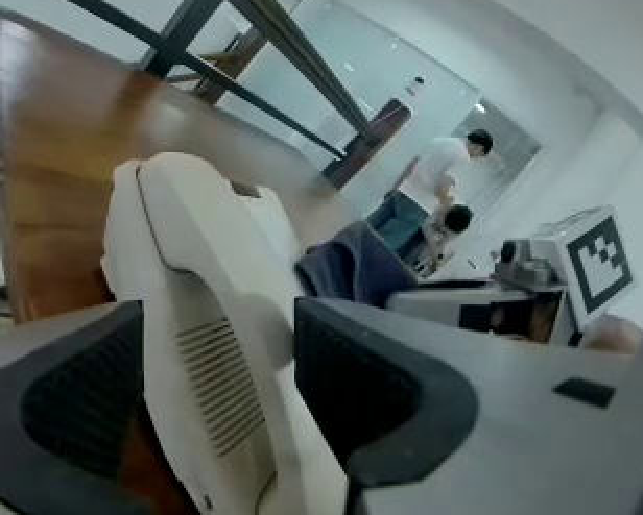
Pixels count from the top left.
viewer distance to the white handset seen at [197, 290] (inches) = 5
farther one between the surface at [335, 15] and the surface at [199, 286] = surface at [335, 15]
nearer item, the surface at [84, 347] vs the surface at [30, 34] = surface at [84, 347]
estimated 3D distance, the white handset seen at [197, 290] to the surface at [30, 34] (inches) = 18
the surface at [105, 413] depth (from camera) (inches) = 3
